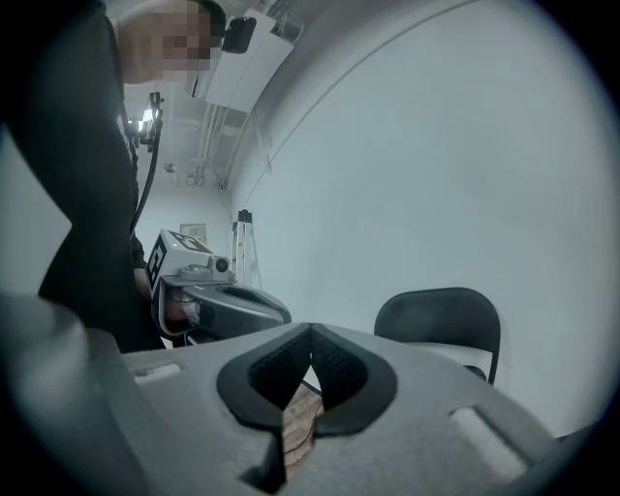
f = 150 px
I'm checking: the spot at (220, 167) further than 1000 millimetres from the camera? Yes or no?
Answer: Yes.
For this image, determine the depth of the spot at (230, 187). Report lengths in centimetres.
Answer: 260.9 centimetres.
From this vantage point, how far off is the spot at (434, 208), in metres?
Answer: 0.406 metres.
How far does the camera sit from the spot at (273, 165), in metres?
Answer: 1.228 metres.
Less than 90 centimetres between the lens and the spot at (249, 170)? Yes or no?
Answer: No.
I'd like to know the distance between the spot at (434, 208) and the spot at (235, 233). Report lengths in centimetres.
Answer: 186.5 centimetres.
